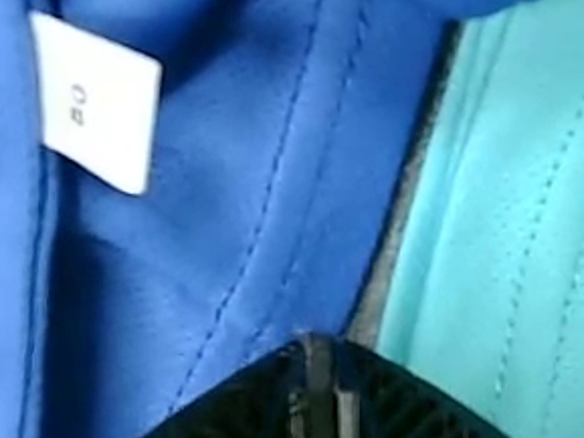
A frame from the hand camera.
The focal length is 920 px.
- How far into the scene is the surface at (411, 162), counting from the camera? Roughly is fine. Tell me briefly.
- Approximately 116 mm.
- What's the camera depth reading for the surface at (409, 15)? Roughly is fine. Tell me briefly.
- It's roughly 108 mm from the lens.
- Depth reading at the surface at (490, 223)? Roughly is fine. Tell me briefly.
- 115 mm or so.
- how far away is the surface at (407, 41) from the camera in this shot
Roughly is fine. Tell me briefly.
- Roughly 109 mm from the viewpoint.
